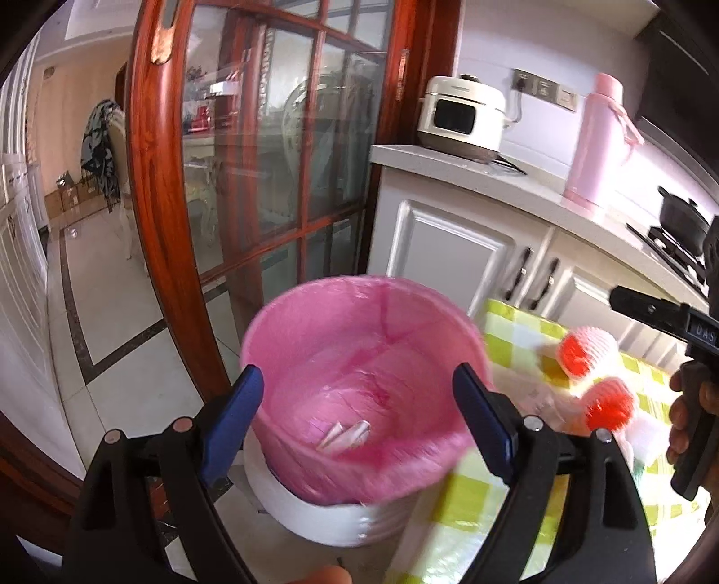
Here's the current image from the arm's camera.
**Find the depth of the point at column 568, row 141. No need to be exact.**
26 inches

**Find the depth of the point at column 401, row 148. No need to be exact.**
22 inches

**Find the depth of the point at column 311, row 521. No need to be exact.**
11 inches

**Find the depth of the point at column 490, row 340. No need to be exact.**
15 inches

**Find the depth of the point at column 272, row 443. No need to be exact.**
7 inches

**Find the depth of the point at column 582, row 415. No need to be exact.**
8 inches

